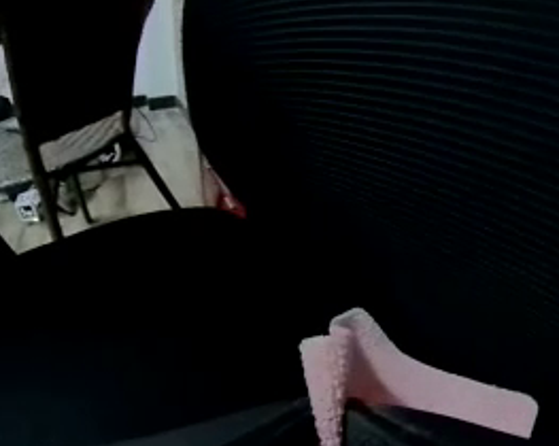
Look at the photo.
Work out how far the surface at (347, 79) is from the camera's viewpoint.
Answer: ~121 mm.
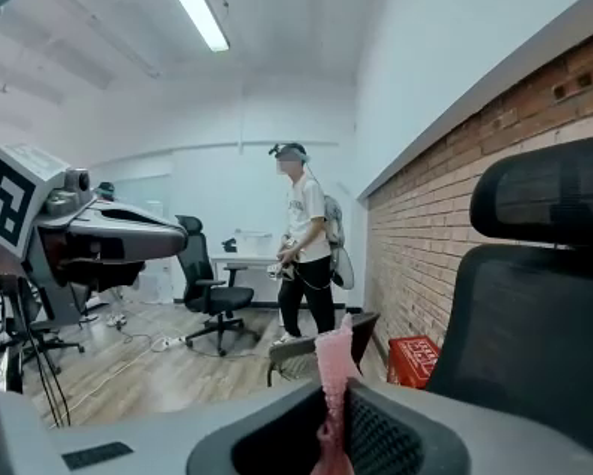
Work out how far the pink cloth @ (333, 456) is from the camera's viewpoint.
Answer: ~79 mm.
